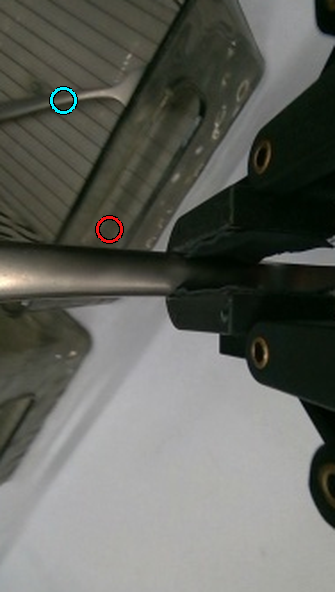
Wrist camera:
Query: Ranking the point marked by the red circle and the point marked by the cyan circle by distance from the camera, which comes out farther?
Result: The point marked by the cyan circle.
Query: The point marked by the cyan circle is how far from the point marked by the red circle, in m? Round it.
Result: 0.12 metres.
